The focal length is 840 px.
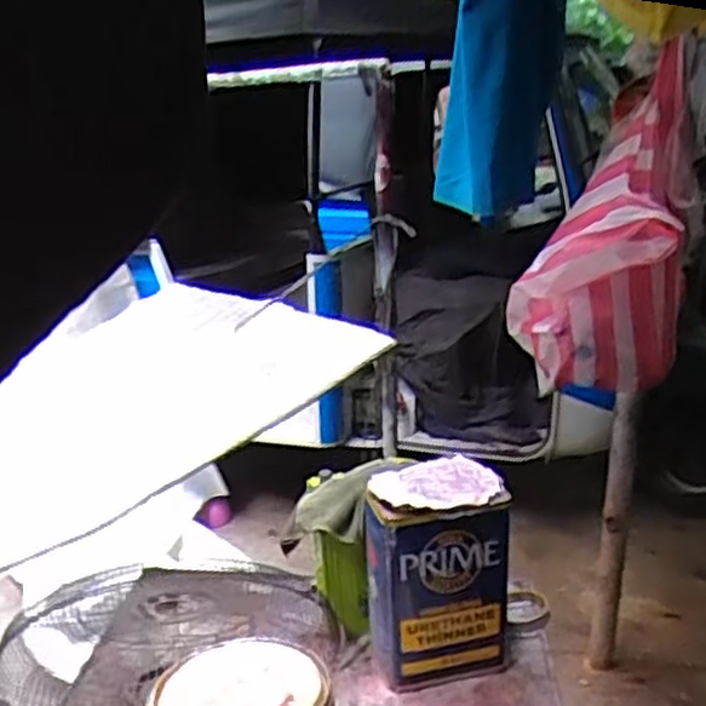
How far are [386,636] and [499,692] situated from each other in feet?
0.549

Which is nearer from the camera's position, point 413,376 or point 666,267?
point 666,267

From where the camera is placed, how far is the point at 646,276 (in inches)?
65.91

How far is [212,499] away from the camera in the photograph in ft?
9.487

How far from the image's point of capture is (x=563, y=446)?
289.3 centimetres

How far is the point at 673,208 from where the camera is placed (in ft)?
5.432

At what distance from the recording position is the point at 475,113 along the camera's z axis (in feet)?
3.472

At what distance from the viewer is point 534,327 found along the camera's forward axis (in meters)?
1.778

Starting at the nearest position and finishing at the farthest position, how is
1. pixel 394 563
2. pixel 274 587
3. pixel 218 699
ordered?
pixel 218 699
pixel 394 563
pixel 274 587

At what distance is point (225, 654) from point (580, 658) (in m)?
1.769

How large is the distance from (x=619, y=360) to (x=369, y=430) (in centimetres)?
123.8

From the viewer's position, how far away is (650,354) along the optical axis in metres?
1.785

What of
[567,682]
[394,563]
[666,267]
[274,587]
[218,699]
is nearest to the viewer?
[218,699]

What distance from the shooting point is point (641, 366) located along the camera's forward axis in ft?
5.889

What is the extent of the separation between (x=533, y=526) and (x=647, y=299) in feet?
3.976

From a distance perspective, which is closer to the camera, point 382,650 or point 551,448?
point 382,650

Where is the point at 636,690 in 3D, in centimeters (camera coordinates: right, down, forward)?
(73.1, 87.2, 215.2)

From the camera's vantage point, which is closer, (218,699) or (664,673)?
(218,699)

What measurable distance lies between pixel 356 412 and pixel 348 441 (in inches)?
5.26

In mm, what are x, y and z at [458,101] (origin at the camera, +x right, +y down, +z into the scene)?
(135, -322, 1093)

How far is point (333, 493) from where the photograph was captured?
1119mm

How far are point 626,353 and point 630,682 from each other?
971 mm

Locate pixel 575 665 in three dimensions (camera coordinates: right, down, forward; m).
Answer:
(0.602, 0.844, 2.251)
